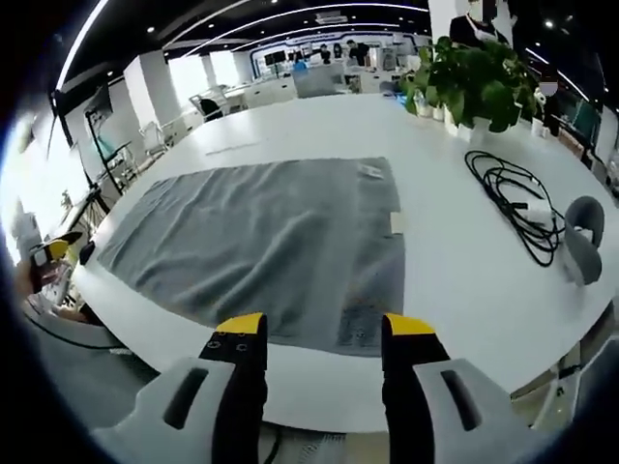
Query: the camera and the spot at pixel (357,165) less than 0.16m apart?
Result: No
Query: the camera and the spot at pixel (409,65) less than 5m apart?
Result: Yes
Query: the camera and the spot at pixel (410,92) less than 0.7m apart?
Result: Yes
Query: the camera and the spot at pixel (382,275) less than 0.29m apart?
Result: Yes
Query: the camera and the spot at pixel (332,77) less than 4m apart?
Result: Yes
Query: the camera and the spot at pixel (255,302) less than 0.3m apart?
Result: Yes
